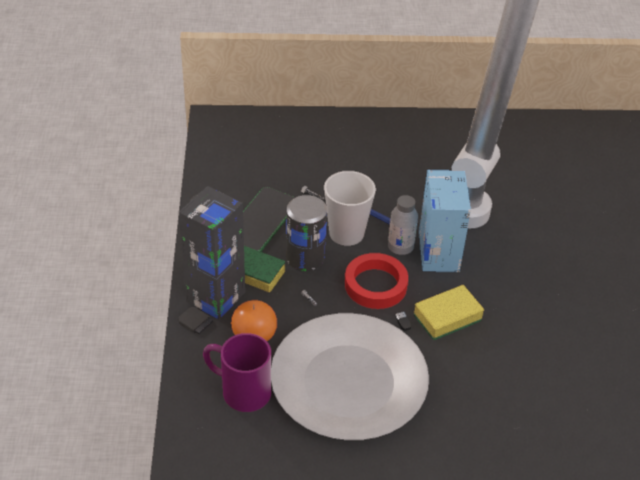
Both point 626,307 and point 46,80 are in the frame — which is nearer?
point 626,307

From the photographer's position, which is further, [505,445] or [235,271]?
[235,271]

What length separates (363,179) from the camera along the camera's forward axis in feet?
5.814

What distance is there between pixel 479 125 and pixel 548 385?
43.6cm

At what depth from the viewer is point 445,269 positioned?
1759 millimetres

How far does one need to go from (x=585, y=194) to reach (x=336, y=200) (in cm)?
47.9

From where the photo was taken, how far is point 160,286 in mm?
2875

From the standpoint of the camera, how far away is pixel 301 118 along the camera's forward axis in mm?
2047

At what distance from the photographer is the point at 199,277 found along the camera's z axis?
1.627 m

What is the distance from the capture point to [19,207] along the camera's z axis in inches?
121.30

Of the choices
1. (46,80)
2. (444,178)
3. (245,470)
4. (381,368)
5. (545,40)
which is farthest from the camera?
(46,80)

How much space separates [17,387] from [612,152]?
1.569 meters

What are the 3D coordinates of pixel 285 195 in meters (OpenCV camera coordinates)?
(-0.063, -0.081, 1.874)

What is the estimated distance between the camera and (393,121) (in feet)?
6.727

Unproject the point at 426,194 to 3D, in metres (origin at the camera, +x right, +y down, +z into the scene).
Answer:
(0.180, -0.077, 1.735)

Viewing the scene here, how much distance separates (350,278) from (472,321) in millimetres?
212

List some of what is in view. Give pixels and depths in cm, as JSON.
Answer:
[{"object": "mug", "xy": [243, 384], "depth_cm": 149.5}, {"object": "can", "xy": [306, 233], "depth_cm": 168.4}]

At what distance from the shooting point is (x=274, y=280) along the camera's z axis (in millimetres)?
1715
